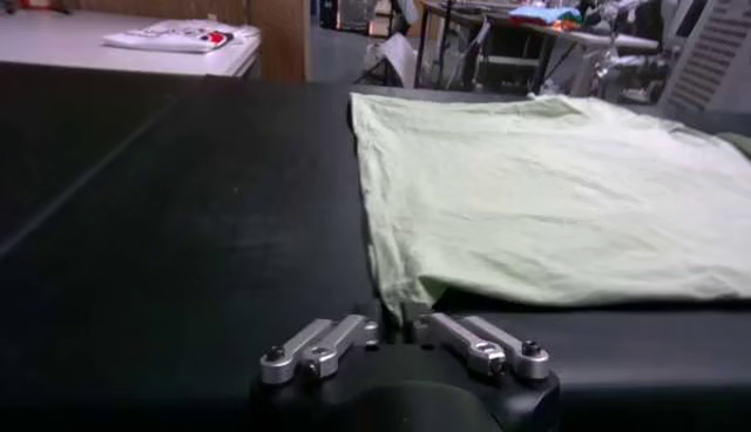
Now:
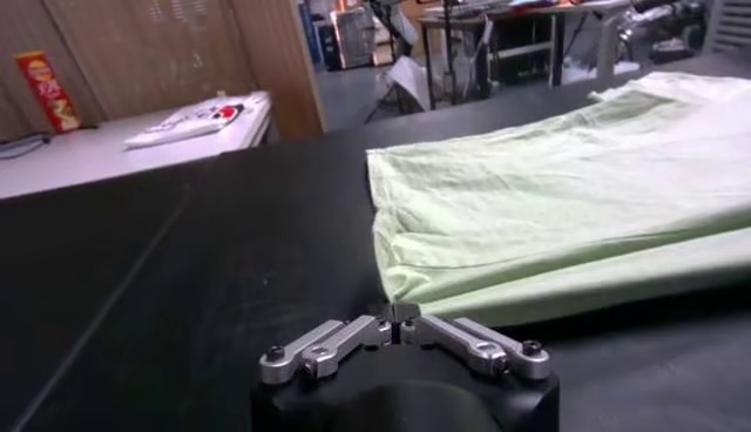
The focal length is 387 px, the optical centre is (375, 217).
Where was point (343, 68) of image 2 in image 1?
[336, 28]
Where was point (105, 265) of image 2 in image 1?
[81, 145]
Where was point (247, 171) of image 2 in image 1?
[229, 97]
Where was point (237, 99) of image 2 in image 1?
[228, 27]
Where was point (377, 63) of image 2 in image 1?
[371, 33]
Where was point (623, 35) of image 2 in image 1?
[599, 73]
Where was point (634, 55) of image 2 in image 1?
[606, 95]
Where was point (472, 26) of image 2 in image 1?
[470, 23]
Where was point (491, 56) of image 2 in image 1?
[481, 58]
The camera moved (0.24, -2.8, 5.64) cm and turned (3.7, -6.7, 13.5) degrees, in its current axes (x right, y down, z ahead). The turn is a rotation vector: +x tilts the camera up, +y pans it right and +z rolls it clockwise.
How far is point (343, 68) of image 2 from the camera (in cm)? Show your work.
In image 1: (336, 28)
Lens distortion: small
With the camera's turn undone = (336, 28) rotated by (-3.7, 6.7, -13.5) degrees = (343, 68)
Parallax in x = 343 − 343 = 0 px, too small to triangulate
Depth ≈ 621.9 cm
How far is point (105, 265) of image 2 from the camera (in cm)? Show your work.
In image 1: (81, 145)
Lens distortion: small
With the camera's turn undone = (81, 145) rotated by (-3.7, 6.7, -13.5) degrees = (143, 235)
Parallax in x = 143 − 105 = 38 px
Pixels from centre = 143 − 375 = -232 px
Depth = (focal length × move right − pixels from centre × move ahead) / parallax = (387 × 0.24 − (-232) × 5.64) / 38 = (92.88 − (-1308.48)) / 38 = 1401.36 / 38 = 36.9 cm
